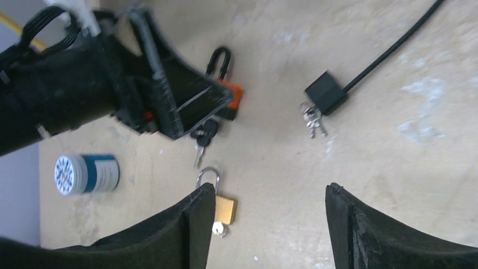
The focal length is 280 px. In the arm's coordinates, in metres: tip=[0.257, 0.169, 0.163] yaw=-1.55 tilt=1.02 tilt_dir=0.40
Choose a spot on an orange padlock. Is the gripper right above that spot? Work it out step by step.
Orange padlock: pixel (230, 115)
Going straight down, the gripper lands at: (351, 177)
Error right in the image ≈ -0.143 m
Error up in the image ≈ 0.073 m
Image right, in the arm's axes = (cos(yaw), sin(yaw)) = (cos(-1.55), sin(-1.55)) = (0.021, -1.000)
Image up, in the arm's axes = (-sin(yaw), cos(yaw)) = (1.000, 0.021)
Move = error right × image right + error up × image up = -0.143 × (0.021, -1.000) + 0.073 × (1.000, 0.021) = (0.070, 0.145) m
Target = tip + move = (0.257, 0.169) + (0.070, 0.145) = (0.327, 0.314) m
Length of the move = √(0.070² + 0.145²) = 0.161 m
Lined up (within 0.02 m)? 0.161 ≥ 0.02, so no
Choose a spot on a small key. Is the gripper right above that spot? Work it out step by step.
Small key: pixel (204, 139)
Going straight down, the gripper lands at: (351, 177)
Error right in the image ≈ -0.187 m
Error up in the image ≈ 0.045 m
Image right, in the arm's axes = (cos(yaw), sin(yaw)) = (cos(-1.55), sin(-1.55)) = (0.021, -1.000)
Image up, in the arm's axes = (-sin(yaw), cos(yaw)) = (1.000, 0.021)
Move = error right × image right + error up × image up = -0.187 × (0.021, -1.000) + 0.045 × (1.000, 0.021) = (0.041, 0.188) m
Target = tip + move = (0.257, 0.169) + (0.041, 0.188) = (0.298, 0.357) m
Length of the move = √(0.041² + 0.188²) = 0.192 m
Lined up (within 0.02 m)? 0.192 ≥ 0.02, so no
